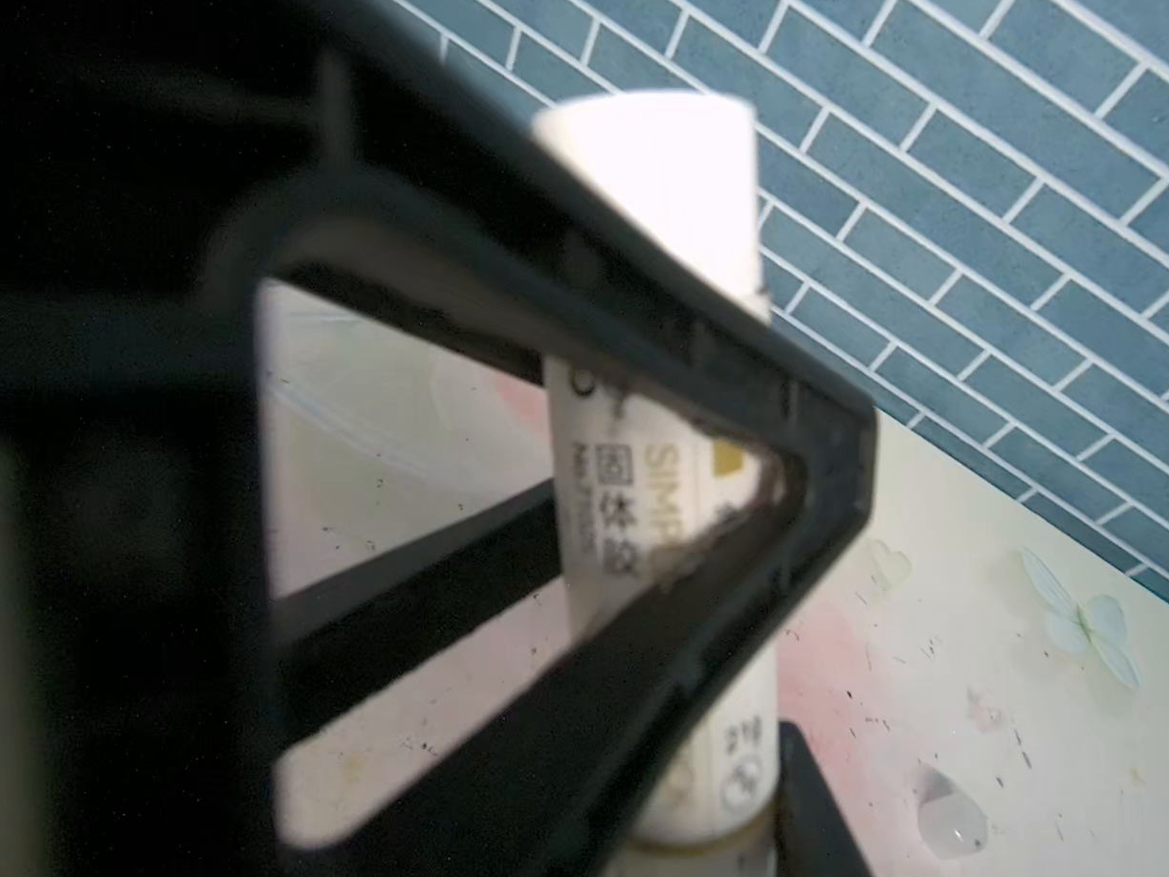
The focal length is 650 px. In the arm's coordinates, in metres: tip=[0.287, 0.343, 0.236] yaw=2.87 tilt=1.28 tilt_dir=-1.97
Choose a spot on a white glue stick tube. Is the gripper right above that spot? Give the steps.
White glue stick tube: pixel (660, 148)
Spot straight below the gripper: (665, 759)
Error right in the picture ≈ -0.028 m
Error up in the picture ≈ 0.032 m
Picture right, in the arm's axes = (cos(yaw), sin(yaw)) = (cos(2.87), sin(2.87)) = (-0.963, 0.268)
Picture up, in the arm's axes = (-sin(yaw), cos(yaw)) = (-0.268, -0.963)
Move = error right × picture right + error up × picture up = -0.028 × (-0.963, 0.268) + 0.032 × (-0.268, -0.963) = (0.018, -0.038) m
Target = tip + move = (0.287, 0.343) + (0.018, -0.038) = (0.305, 0.305) m
Length of the move = √(0.018² + (-0.038)²) = 0.042 m
Lined up (within 0.02 m)? 0.042 ≥ 0.02, so no
